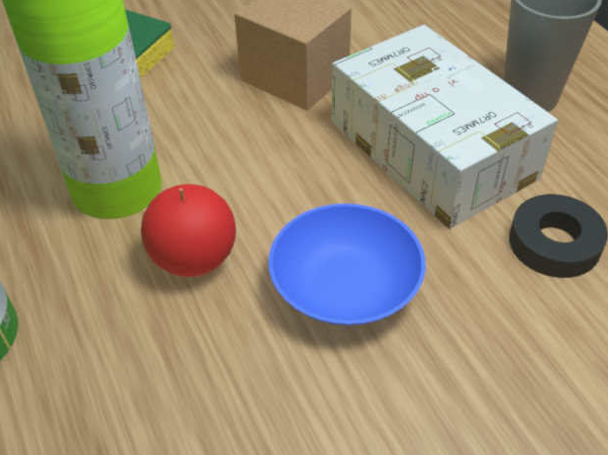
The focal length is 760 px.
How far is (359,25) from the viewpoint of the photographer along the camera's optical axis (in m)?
0.804

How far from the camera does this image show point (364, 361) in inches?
20.64

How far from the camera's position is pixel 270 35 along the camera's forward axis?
26.59 inches

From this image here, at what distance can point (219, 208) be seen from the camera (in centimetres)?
54.9

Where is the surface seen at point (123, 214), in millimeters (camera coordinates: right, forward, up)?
(-146, 618, 11)

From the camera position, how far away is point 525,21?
63.4 centimetres

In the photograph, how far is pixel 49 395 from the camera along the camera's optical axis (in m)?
0.511

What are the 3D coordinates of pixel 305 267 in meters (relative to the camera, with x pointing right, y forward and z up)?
(0.001, 0.575, -0.030)

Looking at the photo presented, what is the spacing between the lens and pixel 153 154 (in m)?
0.617

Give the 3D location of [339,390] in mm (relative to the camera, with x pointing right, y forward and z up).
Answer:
(24, 509, -110)

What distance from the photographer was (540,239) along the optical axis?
0.572 metres

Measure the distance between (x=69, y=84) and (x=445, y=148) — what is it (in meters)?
0.273

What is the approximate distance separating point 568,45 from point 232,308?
356mm

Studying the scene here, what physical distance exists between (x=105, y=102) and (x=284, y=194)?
0.168 meters

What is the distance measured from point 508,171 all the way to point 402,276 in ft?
0.416

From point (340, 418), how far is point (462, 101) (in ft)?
0.902

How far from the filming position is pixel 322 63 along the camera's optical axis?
693 millimetres
